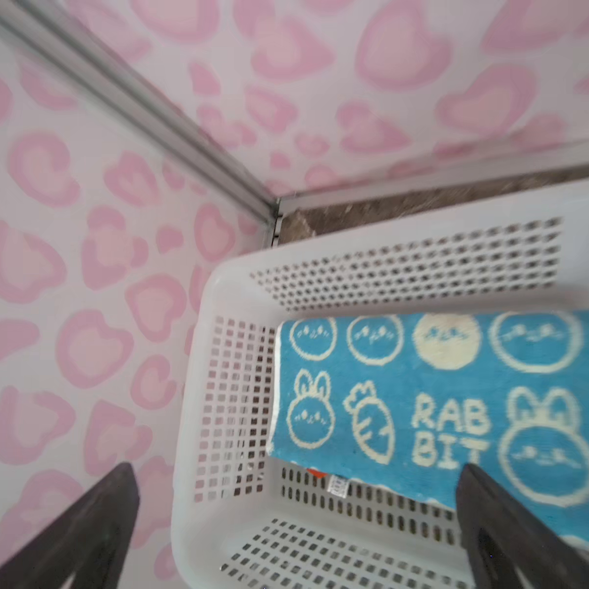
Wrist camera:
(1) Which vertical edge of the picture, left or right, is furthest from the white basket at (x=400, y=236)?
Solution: left
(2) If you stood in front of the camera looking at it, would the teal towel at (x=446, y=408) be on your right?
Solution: no
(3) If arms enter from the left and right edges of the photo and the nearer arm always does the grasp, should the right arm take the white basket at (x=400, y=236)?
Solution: yes
